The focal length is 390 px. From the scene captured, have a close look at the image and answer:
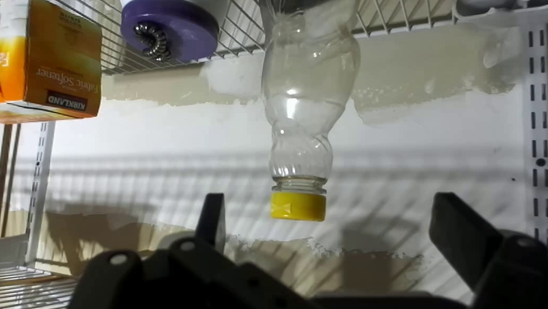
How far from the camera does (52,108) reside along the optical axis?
17.98 inches

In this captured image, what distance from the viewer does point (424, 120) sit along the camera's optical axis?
502 millimetres

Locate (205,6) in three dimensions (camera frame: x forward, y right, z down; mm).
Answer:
(348, -62, -134)

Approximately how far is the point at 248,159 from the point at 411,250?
266mm

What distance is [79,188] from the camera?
2.489 feet

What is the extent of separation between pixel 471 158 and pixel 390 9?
0.228 meters

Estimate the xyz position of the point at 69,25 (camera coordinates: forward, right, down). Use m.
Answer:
(0.478, -0.257, -0.162)

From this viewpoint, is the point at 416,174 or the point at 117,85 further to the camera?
the point at 117,85

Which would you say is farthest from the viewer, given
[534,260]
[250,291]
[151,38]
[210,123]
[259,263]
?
[210,123]

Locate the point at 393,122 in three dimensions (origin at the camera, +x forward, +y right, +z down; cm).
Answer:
(51.8, 15.7, -4.2)

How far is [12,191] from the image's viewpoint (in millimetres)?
851

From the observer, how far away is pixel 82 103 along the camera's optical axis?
1.610 ft

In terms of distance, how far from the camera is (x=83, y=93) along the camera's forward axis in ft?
1.614

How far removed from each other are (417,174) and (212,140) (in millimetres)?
321

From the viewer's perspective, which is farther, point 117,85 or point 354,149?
point 117,85

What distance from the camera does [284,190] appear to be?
23.9cm

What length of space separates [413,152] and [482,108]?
0.308 ft

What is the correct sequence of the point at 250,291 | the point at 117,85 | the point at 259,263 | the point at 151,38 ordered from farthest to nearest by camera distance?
1. the point at 117,85
2. the point at 259,263
3. the point at 151,38
4. the point at 250,291

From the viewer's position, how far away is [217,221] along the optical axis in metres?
0.130

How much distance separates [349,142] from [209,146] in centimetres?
23.4

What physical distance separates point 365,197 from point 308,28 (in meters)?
0.302

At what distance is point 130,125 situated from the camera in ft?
2.384

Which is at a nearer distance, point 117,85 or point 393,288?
point 393,288
